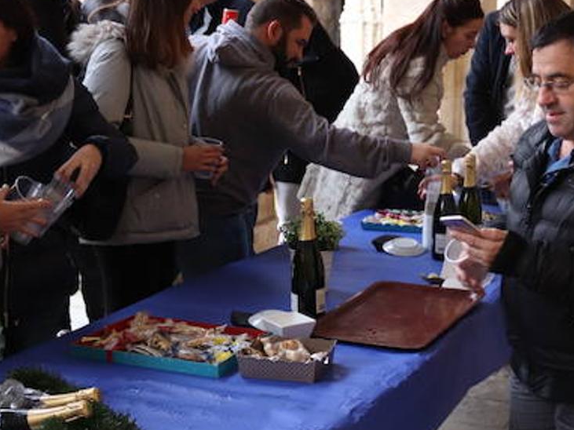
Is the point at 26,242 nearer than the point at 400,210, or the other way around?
the point at 26,242

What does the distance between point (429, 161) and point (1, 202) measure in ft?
6.21

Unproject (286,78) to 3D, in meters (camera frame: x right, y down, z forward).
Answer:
(0.00, -0.49, 4.68)

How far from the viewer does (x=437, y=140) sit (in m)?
5.01

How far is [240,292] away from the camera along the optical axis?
11.3 feet

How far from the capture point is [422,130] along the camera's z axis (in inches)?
196

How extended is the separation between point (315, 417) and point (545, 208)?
2.32 feet

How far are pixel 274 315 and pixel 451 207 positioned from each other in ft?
3.66

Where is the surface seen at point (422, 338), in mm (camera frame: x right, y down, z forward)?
(316, 288, 3034)

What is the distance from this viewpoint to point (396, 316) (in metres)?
3.23

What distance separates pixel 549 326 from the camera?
9.16ft

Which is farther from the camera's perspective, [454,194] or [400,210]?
[400,210]

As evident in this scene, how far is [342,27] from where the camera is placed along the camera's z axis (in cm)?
1175

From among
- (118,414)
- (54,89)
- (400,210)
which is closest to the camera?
(118,414)

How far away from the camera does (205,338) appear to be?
9.20 ft

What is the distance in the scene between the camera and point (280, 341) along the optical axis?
278cm

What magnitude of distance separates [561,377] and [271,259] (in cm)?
129

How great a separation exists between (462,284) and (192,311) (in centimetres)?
66

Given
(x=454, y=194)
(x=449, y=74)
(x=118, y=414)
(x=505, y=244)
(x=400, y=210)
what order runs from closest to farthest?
(x=118, y=414) → (x=505, y=244) → (x=454, y=194) → (x=400, y=210) → (x=449, y=74)

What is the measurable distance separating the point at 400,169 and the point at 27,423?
297 cm

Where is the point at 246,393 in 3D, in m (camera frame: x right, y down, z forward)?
(-0.08, 0.35, 2.57)

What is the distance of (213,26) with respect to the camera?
5.44 m

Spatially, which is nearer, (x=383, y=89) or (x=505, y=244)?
(x=505, y=244)
